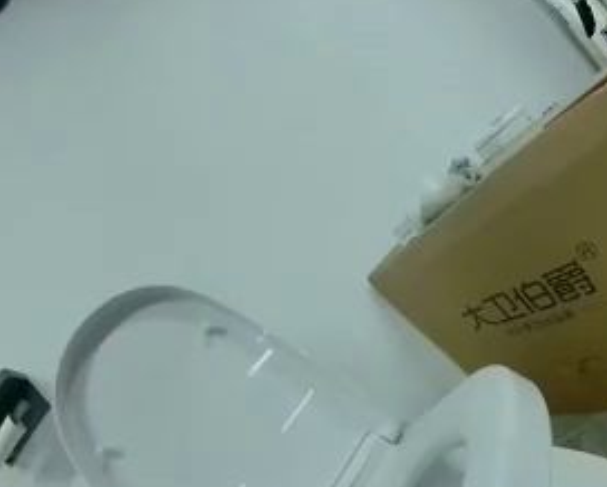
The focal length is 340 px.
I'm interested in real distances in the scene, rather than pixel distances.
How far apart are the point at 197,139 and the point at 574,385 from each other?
1.17 meters

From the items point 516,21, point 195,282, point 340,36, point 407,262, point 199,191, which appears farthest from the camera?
point 516,21

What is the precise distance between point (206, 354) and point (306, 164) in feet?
2.11

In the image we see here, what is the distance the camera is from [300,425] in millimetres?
525

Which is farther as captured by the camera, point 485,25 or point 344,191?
point 485,25

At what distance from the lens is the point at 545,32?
238.4 centimetres

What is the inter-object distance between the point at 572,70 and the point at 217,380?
3.37 meters

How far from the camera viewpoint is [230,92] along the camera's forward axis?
3.640 ft

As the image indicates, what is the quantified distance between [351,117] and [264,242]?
0.56m

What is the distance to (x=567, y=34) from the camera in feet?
8.75

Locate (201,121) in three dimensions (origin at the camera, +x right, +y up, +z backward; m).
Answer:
(-0.297, 0.342, -1.040)

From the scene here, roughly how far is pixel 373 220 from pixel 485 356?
51.9cm

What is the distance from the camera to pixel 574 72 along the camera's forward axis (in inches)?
88.60

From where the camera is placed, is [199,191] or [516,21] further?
[516,21]

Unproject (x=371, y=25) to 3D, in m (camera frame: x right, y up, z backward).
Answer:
(0.222, 0.987, -1.476)

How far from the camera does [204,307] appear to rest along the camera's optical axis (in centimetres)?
61.8

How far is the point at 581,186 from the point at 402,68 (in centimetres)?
123.2

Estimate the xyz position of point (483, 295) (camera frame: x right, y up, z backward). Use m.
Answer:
(0.356, -0.097, -0.613)

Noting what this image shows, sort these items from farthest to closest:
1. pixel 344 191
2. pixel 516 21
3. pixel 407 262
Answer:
pixel 516 21
pixel 344 191
pixel 407 262

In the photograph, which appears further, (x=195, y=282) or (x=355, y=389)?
(x=195, y=282)

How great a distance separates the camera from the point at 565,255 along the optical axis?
1.377 feet

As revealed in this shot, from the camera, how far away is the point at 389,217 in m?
1.04

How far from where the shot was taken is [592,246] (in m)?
0.38
